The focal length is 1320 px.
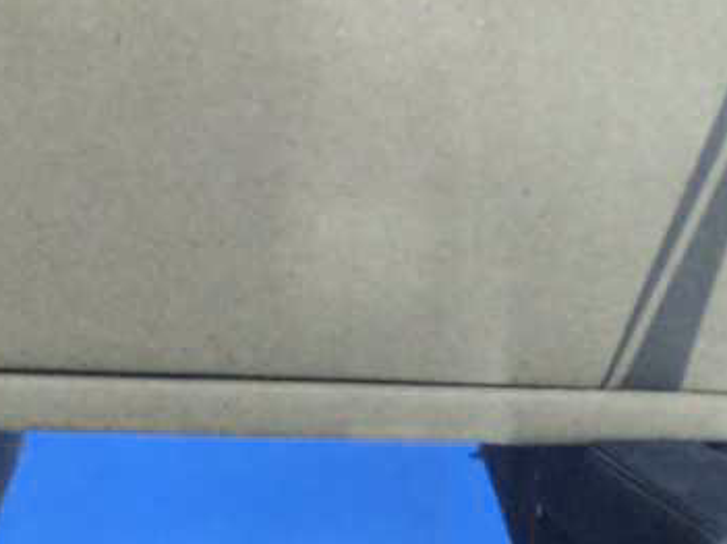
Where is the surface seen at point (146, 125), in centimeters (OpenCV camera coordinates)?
(-1.8, -1.2, 10.8)

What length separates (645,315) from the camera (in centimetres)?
11.4

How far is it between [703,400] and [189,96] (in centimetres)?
5.1

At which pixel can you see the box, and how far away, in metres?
[262, 85], 0.108 metres

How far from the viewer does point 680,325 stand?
0.377ft

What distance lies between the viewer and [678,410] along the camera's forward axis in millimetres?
116

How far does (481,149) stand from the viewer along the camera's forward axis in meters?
0.110

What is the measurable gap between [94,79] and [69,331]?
2.1 cm

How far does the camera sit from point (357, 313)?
11.2cm

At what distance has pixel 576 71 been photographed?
0.109m

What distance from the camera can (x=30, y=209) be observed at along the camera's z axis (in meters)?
0.108

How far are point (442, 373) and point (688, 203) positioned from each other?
0.99 inches

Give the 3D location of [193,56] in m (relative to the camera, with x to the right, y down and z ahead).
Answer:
(-0.014, -0.017, 0.107)

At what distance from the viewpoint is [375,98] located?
109 mm
